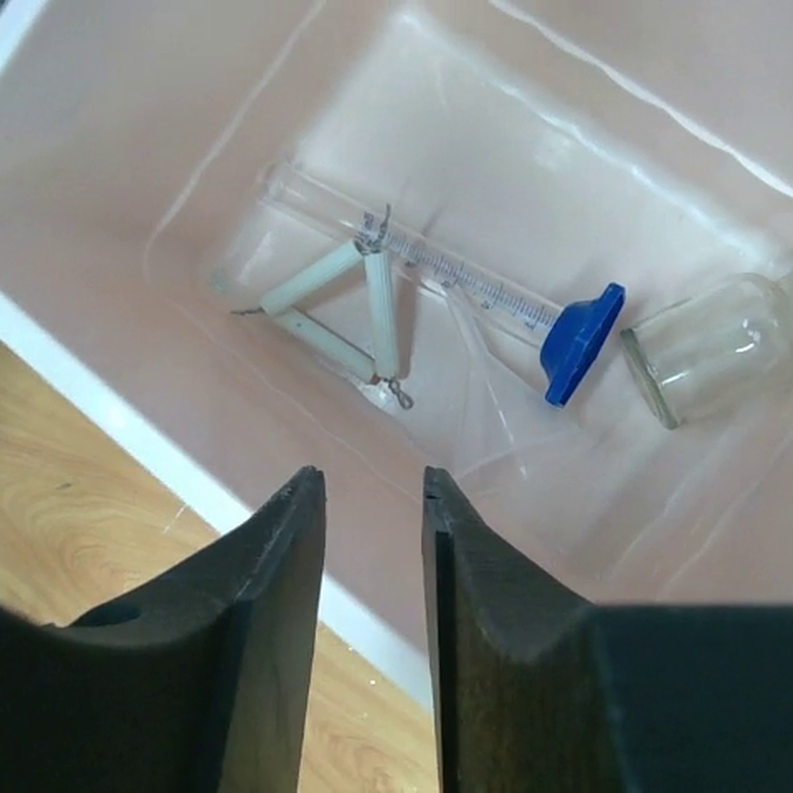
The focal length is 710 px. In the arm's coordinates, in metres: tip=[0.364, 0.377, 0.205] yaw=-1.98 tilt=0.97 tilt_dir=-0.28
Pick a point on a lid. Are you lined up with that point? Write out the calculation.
Lid: pixel (585, 321)
Going straight down, the gripper lands at: (460, 469)
Gap right in the image: about 0.053 m
Gap up in the image: about 0.057 m
Image right, in the arm's axes = (cos(yaw), sin(yaw)) = (cos(-1.98), sin(-1.98)) = (-0.398, -0.917)
Image up, in the arm's axes = (-sin(yaw), cos(yaw)) = (0.917, -0.398)
Move = gap right * image right + gap up * image up = 0.053 * (-0.398, -0.917) + 0.057 * (0.917, -0.398) = (0.031, -0.071) m
New position = tip + move = (0.364, 0.377) + (0.031, -0.071) = (0.395, 0.306) m
Distance to move = sqrt(0.031^2 + (-0.071)^2) = 0.077 m
Lined up (within 0.02 m)? 0.077 >= 0.02, so no
